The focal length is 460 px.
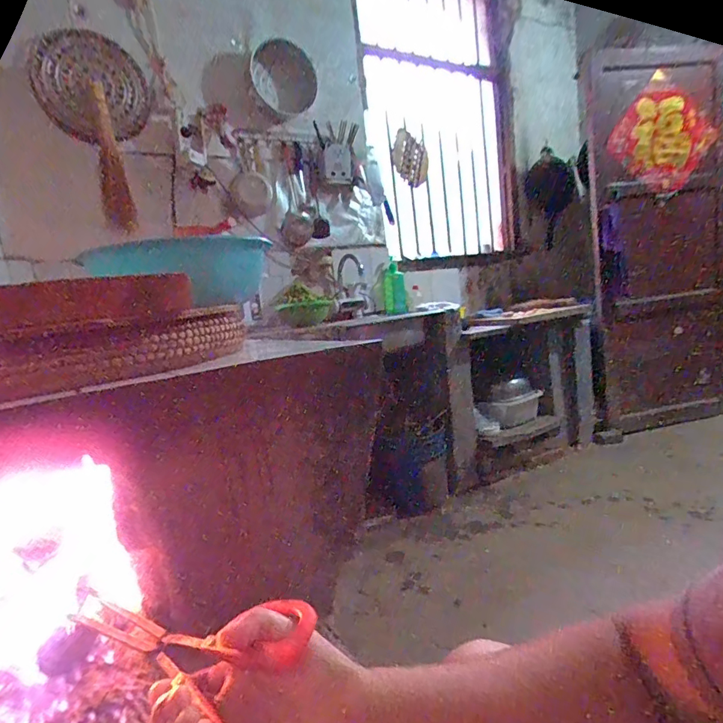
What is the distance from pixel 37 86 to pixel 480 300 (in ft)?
5.815

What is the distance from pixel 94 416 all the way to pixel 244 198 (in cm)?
131.2

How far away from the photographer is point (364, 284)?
1.807 m

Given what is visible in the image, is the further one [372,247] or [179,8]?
[372,247]

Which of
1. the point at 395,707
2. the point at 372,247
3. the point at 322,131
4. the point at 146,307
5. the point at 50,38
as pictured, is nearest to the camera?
the point at 395,707

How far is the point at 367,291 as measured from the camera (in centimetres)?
186.2

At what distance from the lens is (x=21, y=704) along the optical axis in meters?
0.499

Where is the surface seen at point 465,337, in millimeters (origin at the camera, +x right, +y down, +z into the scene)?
(389, -91, 1728)

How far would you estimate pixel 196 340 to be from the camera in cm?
64.1

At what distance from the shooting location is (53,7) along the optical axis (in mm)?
1287

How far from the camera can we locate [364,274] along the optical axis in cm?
179.4

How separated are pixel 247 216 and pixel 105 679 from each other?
1.428m

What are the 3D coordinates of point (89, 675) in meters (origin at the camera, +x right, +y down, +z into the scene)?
(-0.321, 0.370, 0.544)

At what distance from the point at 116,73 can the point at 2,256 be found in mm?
654

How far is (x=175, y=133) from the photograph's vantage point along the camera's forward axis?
1492mm

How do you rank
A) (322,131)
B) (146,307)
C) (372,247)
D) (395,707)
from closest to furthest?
(395,707)
(146,307)
(322,131)
(372,247)

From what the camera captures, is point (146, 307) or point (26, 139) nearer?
point (146, 307)

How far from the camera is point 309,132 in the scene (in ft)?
5.349

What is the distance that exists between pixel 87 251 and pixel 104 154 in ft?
1.011

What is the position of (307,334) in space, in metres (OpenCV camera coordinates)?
(-0.173, -0.086, 1.485)

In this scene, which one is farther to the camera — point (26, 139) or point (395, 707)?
point (26, 139)

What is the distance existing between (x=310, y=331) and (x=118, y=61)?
39.51 inches

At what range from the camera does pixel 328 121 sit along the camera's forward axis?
1624 millimetres
